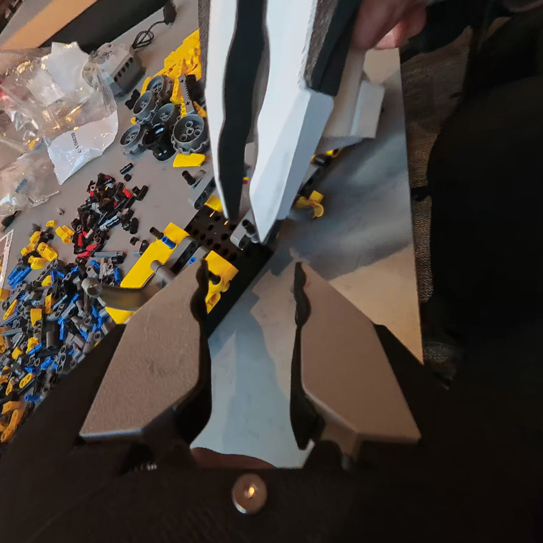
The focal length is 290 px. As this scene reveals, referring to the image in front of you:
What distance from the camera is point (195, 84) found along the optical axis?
0.30 metres

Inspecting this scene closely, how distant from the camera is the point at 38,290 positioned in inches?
11.13

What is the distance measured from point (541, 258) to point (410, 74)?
3.931ft

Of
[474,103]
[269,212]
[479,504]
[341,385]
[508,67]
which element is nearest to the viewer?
[479,504]

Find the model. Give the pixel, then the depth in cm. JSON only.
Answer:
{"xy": [210, 236], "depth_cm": 18.5}

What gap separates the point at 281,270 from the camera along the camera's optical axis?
0.602 feet

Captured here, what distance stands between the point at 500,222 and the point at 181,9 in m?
0.51

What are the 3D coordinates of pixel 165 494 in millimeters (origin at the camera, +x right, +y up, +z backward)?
(-18, -38, -46)

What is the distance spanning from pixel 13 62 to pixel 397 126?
0.47 m

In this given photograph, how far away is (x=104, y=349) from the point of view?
7.8cm

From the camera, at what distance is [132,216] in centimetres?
27.7

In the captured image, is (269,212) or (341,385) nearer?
(341,385)

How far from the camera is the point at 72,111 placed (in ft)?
1.27

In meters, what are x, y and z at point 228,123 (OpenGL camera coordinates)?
(-0.021, 0.069, -0.141)

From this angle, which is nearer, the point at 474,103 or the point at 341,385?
the point at 341,385

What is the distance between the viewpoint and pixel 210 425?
15.6 centimetres

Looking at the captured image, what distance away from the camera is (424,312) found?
255 mm

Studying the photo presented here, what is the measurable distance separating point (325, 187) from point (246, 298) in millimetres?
89
